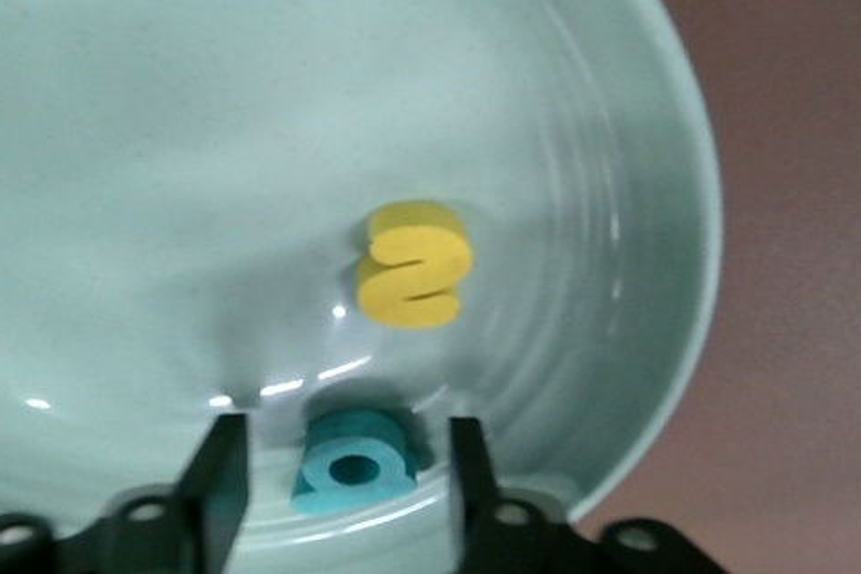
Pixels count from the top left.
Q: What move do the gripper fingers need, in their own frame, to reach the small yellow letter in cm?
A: 1.4 right, 5.4 up, 3.1 back
